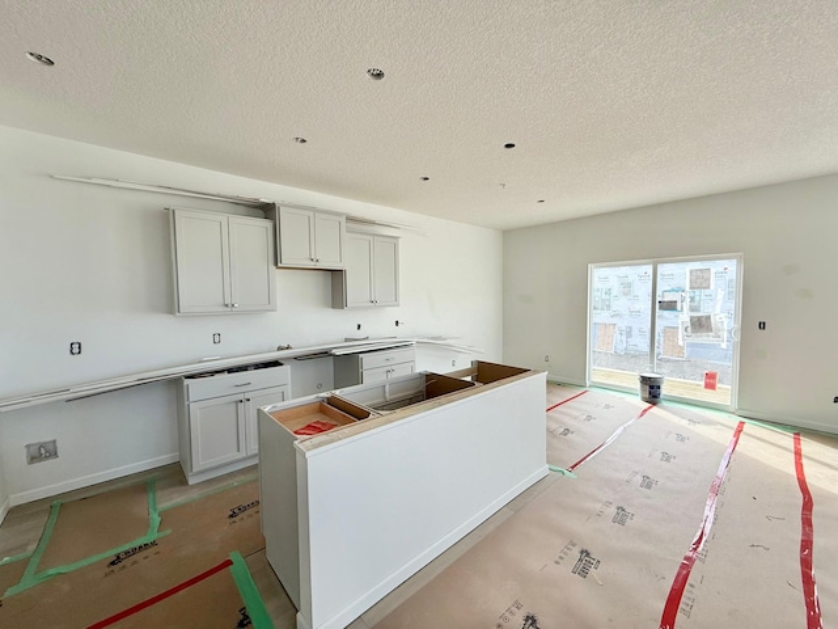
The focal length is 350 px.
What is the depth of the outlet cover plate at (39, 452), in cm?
272.9
